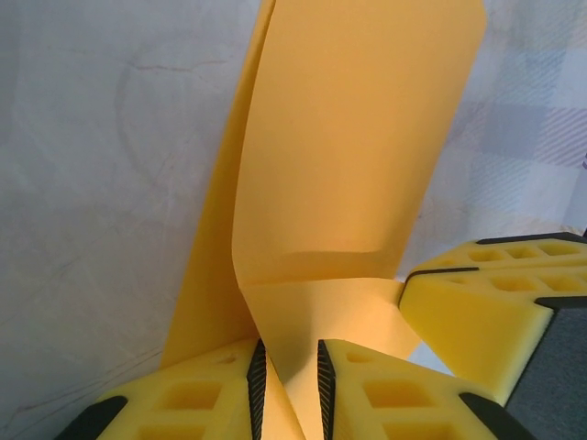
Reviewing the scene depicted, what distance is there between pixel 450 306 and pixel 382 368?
0.151ft

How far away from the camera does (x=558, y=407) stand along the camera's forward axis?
95 millimetres

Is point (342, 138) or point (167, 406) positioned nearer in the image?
point (167, 406)

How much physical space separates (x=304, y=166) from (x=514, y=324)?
68 mm

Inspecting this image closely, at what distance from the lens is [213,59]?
0.063m

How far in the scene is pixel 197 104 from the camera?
6.3 cm

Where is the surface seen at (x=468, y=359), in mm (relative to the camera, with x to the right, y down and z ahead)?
(52, 40, 103)

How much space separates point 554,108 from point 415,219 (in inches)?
8.31

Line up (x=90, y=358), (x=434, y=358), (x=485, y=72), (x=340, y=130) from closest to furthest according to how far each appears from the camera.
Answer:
(x=90, y=358) → (x=340, y=130) → (x=485, y=72) → (x=434, y=358)

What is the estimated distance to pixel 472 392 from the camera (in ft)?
0.204

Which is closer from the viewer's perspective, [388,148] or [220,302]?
[220,302]

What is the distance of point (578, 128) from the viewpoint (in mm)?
376

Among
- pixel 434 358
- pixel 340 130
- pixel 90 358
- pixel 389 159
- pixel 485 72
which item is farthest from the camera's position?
pixel 434 358

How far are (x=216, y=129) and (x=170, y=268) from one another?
0.028m

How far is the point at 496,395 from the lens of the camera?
97 millimetres

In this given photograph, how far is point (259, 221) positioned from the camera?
8.1 cm

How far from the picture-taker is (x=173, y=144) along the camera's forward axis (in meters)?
0.062

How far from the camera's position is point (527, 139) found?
23.5 cm

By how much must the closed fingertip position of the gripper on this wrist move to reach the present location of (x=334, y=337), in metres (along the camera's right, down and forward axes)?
(0.013, 0.000, 0.017)

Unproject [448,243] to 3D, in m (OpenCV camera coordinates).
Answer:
(0.079, 0.011, 0.177)

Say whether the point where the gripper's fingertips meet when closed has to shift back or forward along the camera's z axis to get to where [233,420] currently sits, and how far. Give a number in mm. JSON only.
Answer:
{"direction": "back", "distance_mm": 36}

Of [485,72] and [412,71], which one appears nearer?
[412,71]

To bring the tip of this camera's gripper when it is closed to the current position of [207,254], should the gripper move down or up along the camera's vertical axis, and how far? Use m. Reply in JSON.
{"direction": "up", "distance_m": 0.028}

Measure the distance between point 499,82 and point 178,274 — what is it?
17.3cm

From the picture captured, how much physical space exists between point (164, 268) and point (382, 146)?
2.92 inches

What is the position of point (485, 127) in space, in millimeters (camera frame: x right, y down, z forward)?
(94, -45, 171)

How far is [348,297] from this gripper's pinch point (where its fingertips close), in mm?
27
